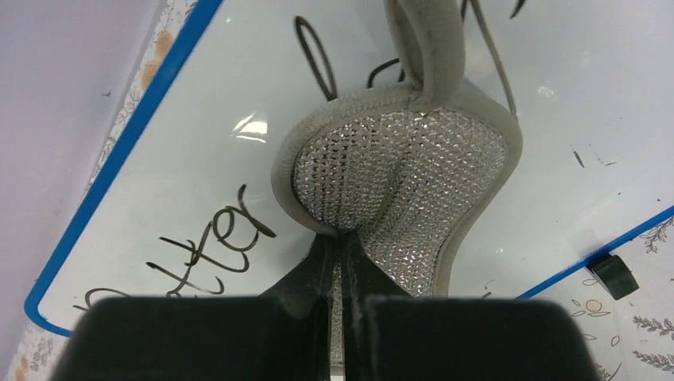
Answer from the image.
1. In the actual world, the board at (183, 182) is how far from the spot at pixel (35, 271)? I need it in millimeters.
575 mm
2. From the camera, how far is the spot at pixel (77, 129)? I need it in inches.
16 in
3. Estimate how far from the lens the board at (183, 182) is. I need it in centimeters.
13 cm
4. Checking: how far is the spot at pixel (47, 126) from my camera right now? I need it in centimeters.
39 cm
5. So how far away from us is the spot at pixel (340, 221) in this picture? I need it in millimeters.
134 mm
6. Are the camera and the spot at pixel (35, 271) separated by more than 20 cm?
Yes
